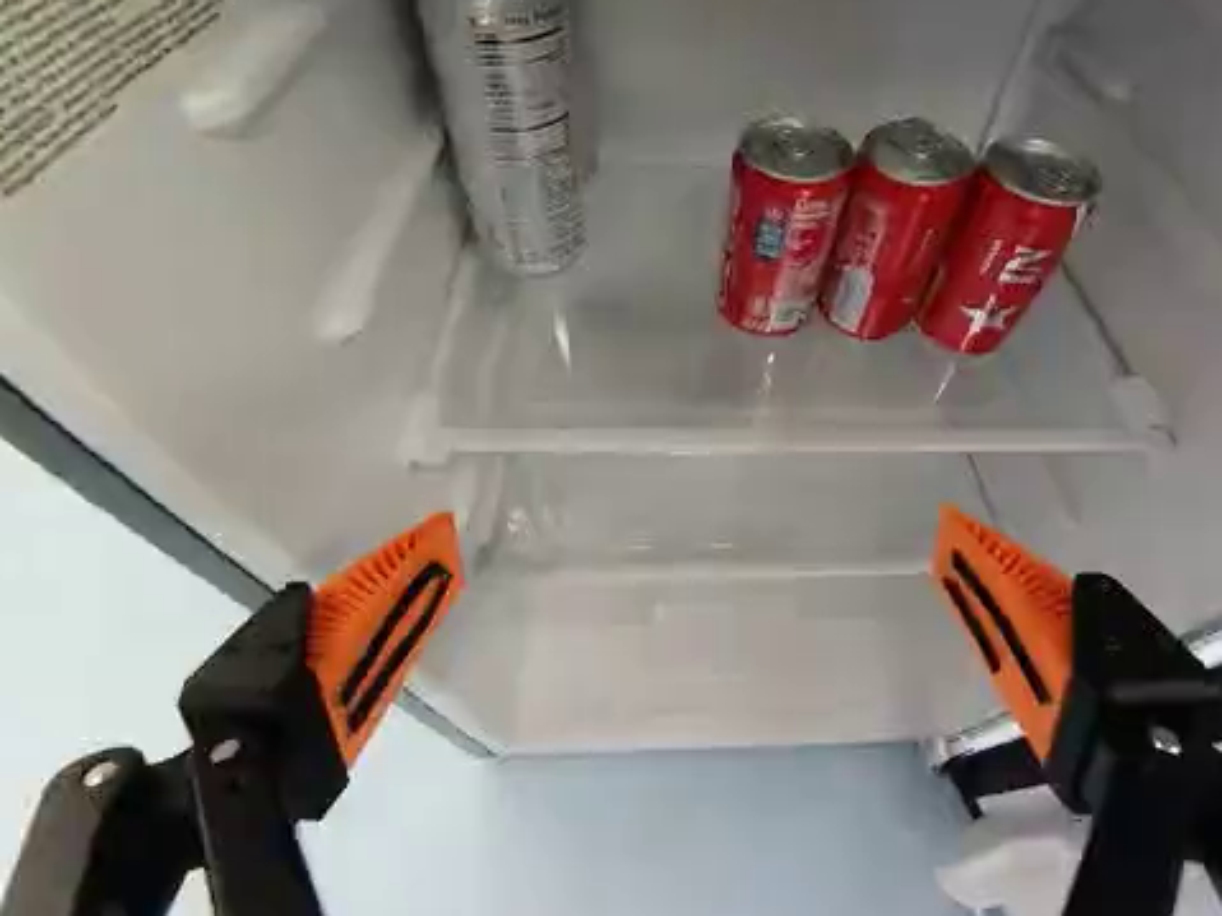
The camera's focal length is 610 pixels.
| grip width for the red soda can at (914, 172) (centimetres) | 5.3 |
| spatial distance the red soda can at (914, 172) to the fridge at (154, 172) (centimetres) | 27.4 |
| est. length of the red soda can at (914, 172) (centimetres) | 11.1 |
| depth at the fridge at (154, 172) (centimetres) | 14.6 |
